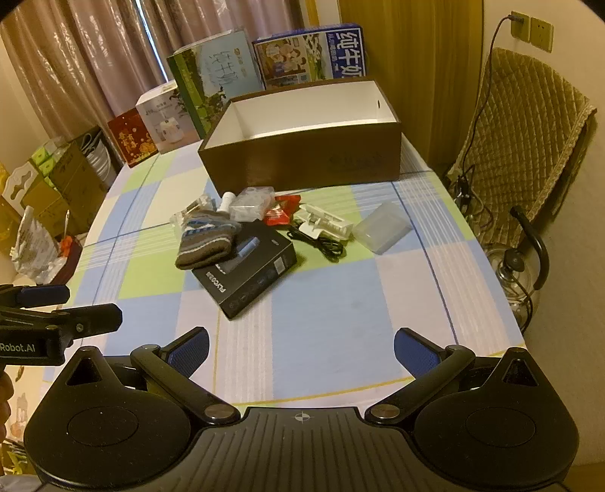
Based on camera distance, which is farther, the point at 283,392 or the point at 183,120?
the point at 183,120

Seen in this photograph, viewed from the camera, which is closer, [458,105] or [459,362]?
[459,362]

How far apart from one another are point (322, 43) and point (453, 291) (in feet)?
2.128

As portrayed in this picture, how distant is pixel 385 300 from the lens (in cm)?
34.7

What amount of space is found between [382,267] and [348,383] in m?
0.164

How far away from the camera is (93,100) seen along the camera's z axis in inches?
45.54

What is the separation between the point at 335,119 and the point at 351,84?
0.327ft

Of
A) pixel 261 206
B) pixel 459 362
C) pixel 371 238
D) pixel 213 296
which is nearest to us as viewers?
pixel 459 362

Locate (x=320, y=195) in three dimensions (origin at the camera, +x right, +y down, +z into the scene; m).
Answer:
(0.032, -0.116, 0.488)

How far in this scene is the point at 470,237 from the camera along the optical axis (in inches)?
14.78

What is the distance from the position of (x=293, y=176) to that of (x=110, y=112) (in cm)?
162.8

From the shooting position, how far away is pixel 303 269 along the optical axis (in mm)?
400

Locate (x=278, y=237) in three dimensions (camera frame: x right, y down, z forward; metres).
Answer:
(-0.033, -0.033, 0.384)

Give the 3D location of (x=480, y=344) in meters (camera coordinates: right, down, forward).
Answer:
(0.215, 0.100, 0.283)

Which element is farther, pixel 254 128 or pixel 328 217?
pixel 254 128

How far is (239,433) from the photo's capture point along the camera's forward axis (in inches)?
1.92

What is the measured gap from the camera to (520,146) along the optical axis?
57.9 centimetres

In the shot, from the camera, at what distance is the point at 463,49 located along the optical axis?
2.045ft

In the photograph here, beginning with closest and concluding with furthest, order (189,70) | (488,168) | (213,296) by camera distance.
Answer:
(213,296) → (189,70) → (488,168)

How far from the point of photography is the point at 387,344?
0.314 meters

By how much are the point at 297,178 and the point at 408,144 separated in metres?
0.265

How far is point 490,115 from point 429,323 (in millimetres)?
786

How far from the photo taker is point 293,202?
464 mm
